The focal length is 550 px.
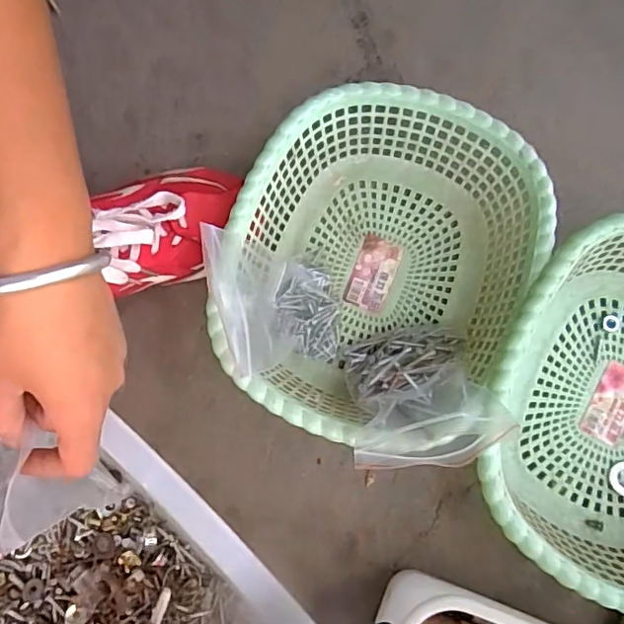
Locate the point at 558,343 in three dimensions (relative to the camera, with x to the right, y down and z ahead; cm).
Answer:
(20.1, 2.5, 44.9)

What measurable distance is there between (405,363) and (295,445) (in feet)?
0.387

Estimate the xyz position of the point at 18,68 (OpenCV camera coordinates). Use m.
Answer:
(-0.126, -0.104, 0.235)

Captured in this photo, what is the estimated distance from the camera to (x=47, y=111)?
0.799ft

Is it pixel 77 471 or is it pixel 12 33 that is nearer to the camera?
pixel 12 33

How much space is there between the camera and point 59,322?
248 millimetres

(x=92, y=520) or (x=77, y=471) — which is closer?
(x=77, y=471)

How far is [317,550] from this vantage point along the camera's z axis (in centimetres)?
43.5

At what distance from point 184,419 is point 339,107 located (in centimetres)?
28.3

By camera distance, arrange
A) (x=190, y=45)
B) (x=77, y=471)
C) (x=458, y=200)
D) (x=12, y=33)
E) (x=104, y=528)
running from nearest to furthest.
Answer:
(x=12, y=33), (x=77, y=471), (x=104, y=528), (x=458, y=200), (x=190, y=45)

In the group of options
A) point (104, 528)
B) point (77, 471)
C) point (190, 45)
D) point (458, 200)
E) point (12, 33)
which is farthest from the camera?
point (190, 45)

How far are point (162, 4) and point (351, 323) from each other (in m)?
0.370

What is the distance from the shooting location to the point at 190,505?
1.137 feet

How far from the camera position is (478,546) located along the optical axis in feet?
1.422

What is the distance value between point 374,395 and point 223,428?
132mm

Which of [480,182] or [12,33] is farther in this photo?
[480,182]

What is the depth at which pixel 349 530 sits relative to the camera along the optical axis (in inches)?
17.27

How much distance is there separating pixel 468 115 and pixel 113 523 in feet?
1.375

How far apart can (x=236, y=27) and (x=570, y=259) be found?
1.257ft

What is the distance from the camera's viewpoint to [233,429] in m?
0.458

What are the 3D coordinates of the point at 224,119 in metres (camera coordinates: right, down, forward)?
(-0.080, -0.176, 0.503)

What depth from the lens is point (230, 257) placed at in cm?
40.4

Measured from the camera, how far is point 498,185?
449mm
